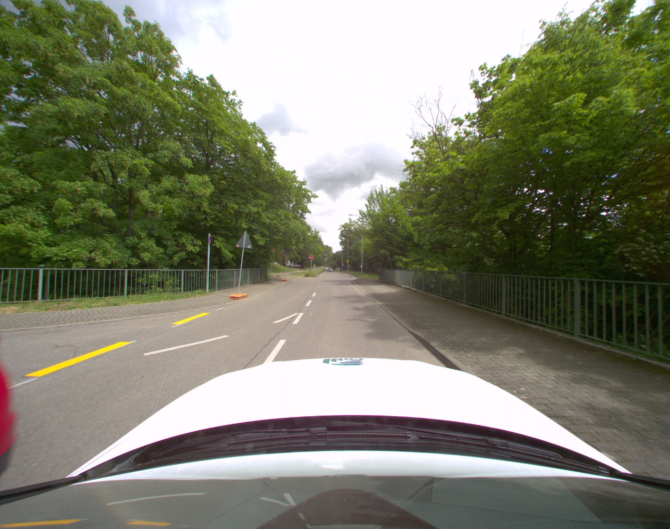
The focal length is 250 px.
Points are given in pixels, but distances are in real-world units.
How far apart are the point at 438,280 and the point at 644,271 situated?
6.56 metres

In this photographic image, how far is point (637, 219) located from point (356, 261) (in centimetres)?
4797

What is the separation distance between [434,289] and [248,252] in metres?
13.6

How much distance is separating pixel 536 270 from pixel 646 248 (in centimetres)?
388

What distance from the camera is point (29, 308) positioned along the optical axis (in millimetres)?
1601

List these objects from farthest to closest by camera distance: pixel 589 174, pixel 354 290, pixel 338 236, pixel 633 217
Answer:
pixel 338 236
pixel 354 290
pixel 633 217
pixel 589 174

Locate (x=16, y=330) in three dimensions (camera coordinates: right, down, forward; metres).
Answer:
(-1.88, 0.39, 1.46)

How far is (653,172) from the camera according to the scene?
5.01 metres

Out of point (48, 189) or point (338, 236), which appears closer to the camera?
point (48, 189)

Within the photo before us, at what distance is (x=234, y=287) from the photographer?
15.0 meters

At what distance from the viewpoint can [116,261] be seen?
10.2 m

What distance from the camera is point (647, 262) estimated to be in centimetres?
447

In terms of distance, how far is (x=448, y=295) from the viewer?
9988mm

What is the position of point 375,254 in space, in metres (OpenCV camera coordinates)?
(4.82, -1.08, 33.41)

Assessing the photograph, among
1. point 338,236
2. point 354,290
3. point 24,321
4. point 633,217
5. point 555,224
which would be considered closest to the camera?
point 24,321

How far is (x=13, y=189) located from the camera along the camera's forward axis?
8285 mm

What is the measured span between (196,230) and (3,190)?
736cm

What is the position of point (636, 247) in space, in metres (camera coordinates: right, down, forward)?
(5.30, -0.28, 4.48)

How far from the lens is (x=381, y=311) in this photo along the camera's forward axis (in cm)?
819

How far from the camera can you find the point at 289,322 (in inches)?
266

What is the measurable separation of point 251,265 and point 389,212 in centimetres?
1122

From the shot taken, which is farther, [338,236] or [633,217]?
[338,236]
